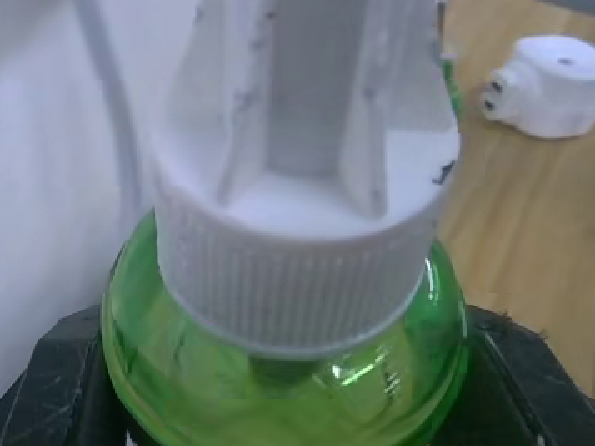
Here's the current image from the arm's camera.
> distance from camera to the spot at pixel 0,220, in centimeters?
Roughly 23 cm from the viewpoint.
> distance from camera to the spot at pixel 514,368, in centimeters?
Roughly 7 cm from the viewpoint.
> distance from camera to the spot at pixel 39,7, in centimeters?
Roughly 21 cm from the viewpoint.
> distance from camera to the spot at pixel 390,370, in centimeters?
Roughly 7 cm from the viewpoint.
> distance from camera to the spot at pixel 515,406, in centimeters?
Roughly 7 cm from the viewpoint.
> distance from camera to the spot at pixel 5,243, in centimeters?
Roughly 24 cm from the viewpoint.
